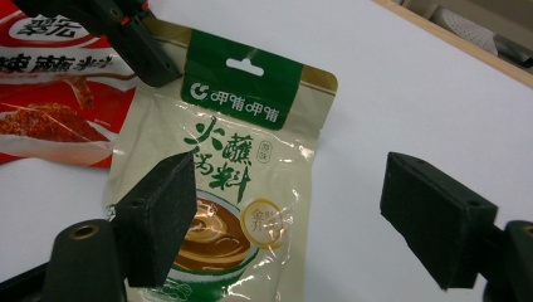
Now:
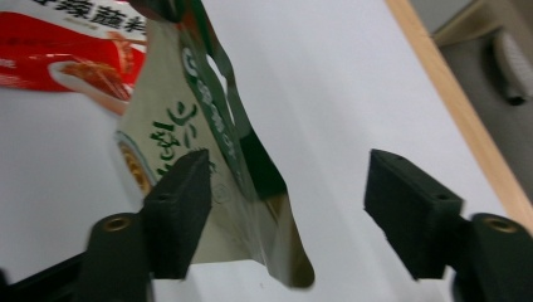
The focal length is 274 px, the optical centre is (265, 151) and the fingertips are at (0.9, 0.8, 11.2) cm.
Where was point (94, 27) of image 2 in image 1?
[35, 75]
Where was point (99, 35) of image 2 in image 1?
[42, 80]
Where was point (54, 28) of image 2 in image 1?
out of view
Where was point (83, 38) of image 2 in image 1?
[20, 87]
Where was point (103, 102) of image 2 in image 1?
[64, 157]
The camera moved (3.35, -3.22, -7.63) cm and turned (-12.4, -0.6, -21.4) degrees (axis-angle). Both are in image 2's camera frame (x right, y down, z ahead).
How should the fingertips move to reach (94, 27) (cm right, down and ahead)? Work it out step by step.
Same point in image 1: (35, 75)
Lens distortion: small
With the camera's turn undone = (35, 75) rotated by (12.4, 0.6, 21.4) degrees = (71, -84)
Shift in y = -84 - 27 = -111 px
Pixels from centre = -84 - 151 = -235 px
Depth = (focal length × move down - pixels from centre × move ahead) / shift = (274 × (-3.22) - (-235) × (-7.63)) / (-111) = (-882.28 - 1793.05) / (-111) = -2675.33 / (-111) = 24.1 cm
Right of the camera ≈ -15.2 cm
Down from the camera ≈ -11.1 cm
Offset = (right, down, depth) - fingertips = (-15.2, -11.1, 24.1) - (0.9, 0.8, 11.2) = (-16.1, -11.9, 12.9) cm
Between the fingers? no
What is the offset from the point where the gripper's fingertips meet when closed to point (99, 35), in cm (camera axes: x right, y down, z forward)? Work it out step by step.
Same point in image 1: (42, 80)
Lens distortion: small
With the camera's turn undone = (42, 80) rotated by (12.4, 0.6, 21.4) degrees = (77, -74)
Shift in y = -74 - 35 = -109 px
Pixels from centre = -74 - 151 = -225 px
Depth = (focal length × move down - pixels from centre × move ahead) / shift = (274 × (-3.22) - (-225) × (-7.63)) / (-109) = (-882.28 - 1716.75) / (-109) = -2599.03 / (-109) = 23.8 cm
Right of the camera = (x - centre x) × depth / focal length = (99 - 265) × 23.8 / 274 = -14.4 cm
Down from the camera = (y - centre y) × depth / focal length = (35 - 151) × 23.8 / 274 = -10.1 cm
Offset = (right, down, depth) - fingertips = (-14.4, -10.1, 23.8) - (0.9, 0.8, 11.2) = (-15.3, -10.9, 12.6) cm
Between the fingers? no
